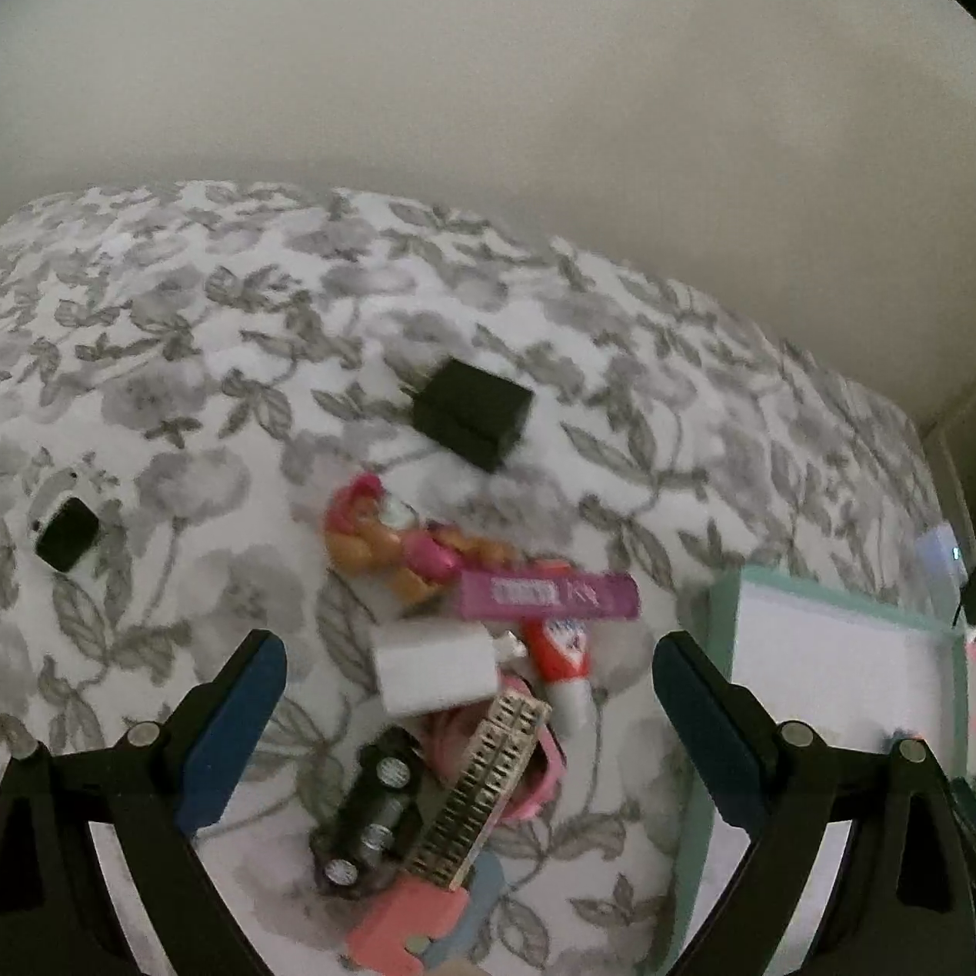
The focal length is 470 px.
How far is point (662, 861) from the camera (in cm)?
16.1
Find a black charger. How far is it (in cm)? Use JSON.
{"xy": [473, 415], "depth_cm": 22.6}
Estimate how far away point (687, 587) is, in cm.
23.1
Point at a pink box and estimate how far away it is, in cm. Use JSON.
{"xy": [550, 596], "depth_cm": 18.5}
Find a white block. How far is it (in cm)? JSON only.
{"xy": [434, 665], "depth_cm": 15.7}
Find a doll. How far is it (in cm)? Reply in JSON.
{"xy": [392, 546], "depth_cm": 18.3}
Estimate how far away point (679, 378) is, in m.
0.308
